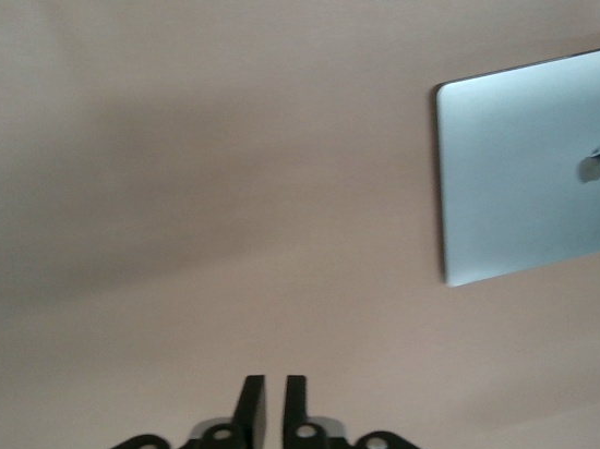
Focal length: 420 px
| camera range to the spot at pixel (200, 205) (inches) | 15 |
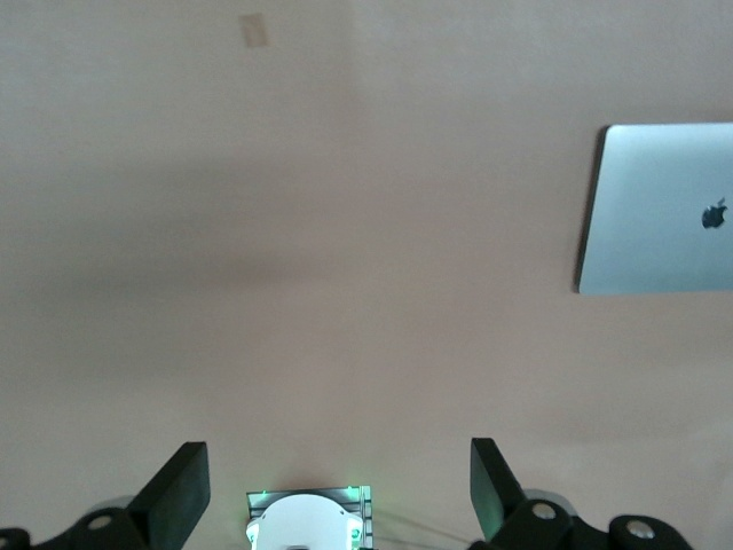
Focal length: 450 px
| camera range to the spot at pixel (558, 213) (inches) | 21 |
